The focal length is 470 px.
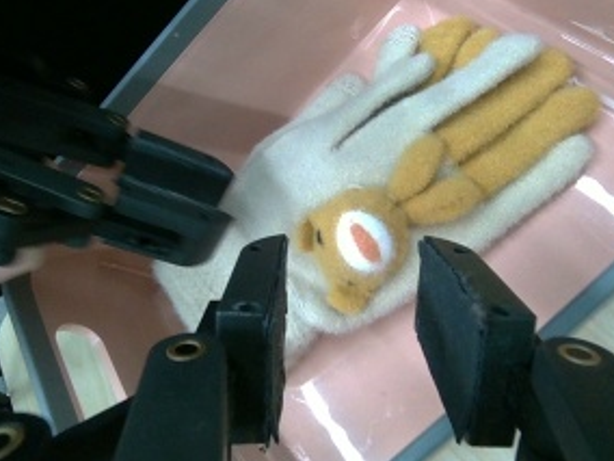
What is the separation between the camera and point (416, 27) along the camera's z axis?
0.777 feet

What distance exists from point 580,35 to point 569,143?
0.187 feet

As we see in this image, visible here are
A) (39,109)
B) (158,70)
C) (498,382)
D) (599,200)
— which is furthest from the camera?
(158,70)

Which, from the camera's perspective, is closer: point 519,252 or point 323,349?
point 519,252

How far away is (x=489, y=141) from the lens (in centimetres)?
19.4

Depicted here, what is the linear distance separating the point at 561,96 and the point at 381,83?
2.89 inches

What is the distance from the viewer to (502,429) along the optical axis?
0.250 ft

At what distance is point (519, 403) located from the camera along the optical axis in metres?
0.074

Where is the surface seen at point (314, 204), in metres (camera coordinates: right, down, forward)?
(0.003, -0.011, 0.195)

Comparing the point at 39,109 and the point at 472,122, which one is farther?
the point at 472,122

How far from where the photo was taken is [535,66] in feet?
0.636

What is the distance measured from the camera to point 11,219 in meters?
0.118

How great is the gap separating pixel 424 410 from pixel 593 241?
0.096 m

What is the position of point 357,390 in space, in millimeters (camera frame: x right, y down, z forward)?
(23, 72, 210)

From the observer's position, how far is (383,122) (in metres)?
0.204

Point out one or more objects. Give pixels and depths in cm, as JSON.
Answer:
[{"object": "orange glove", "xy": [498, 109], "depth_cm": 19.2}]

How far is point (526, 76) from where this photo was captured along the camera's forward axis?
7.62 inches
